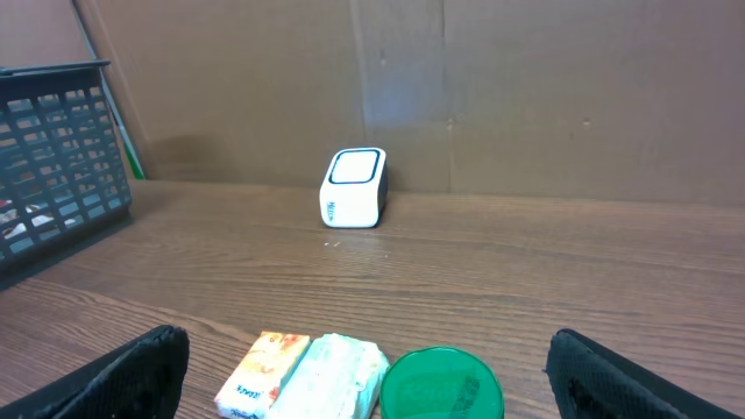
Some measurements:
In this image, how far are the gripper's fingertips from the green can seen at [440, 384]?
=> 13.2 cm
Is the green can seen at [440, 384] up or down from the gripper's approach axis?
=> down
